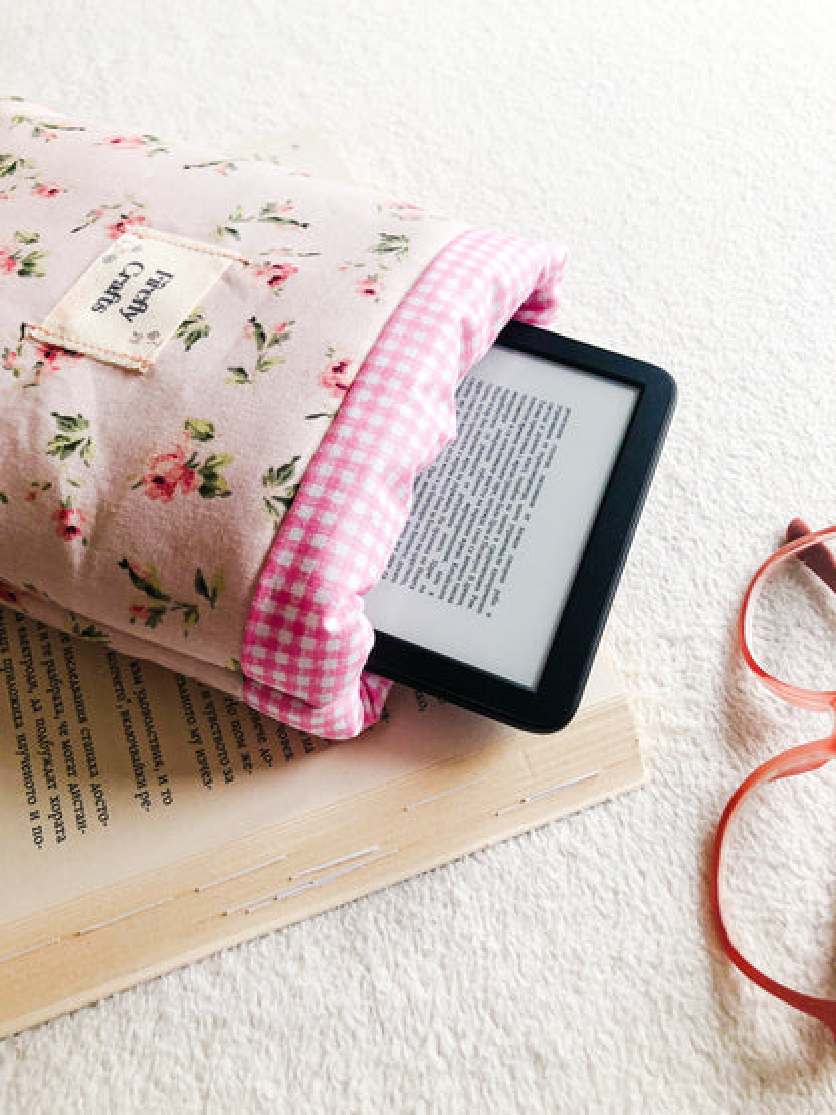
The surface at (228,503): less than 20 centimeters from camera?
no

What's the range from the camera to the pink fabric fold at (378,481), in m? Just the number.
0.392

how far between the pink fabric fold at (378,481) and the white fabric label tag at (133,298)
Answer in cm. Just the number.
9.1

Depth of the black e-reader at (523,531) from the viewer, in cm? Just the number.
42.7

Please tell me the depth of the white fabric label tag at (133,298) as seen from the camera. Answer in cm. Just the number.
42.0

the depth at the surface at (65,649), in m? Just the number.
0.455

